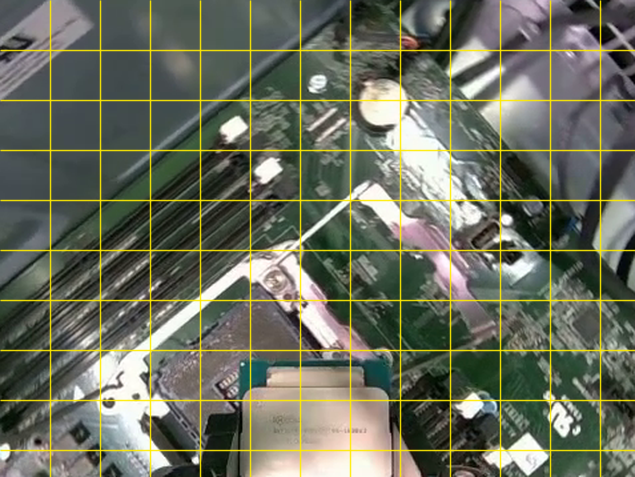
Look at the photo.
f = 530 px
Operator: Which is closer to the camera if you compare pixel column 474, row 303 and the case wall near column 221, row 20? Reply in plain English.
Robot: Of pixel column 474, row 303 and the case wall near column 221, row 20, the camera is closer to the case wall near column 221, row 20.
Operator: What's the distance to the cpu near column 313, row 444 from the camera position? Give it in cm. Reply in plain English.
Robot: Seen from the camera, the cpu near column 313, row 444 lies at a depth of 15.1 centimetres.
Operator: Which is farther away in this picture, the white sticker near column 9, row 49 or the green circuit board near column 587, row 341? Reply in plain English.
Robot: Measured from the camera, the farther of the white sticker near column 9, row 49 and the green circuit board near column 587, row 341 is the green circuit board.
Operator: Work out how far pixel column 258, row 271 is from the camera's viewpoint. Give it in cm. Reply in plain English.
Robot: The range from the camera to pixel column 258, row 271 is 21.0 centimetres.
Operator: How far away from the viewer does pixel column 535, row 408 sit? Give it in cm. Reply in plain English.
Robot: The z-distance from the camera to pixel column 535, row 408 is 21.8 centimetres.
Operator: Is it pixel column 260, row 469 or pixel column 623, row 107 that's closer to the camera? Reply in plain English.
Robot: Comparing pixel column 260, row 469 and pixel column 623, row 107, the smaller distance from the camera belongs to pixel column 260, row 469.
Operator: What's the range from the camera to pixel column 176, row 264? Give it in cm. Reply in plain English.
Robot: The depth at pixel column 176, row 264 is 20.8 centimetres.
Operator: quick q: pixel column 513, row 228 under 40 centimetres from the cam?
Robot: Yes
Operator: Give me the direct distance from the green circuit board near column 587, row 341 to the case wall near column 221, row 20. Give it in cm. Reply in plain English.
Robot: Taking depth into account, the green circuit board near column 587, row 341 and the case wall near column 221, row 20 are 18.6 centimetres apart.
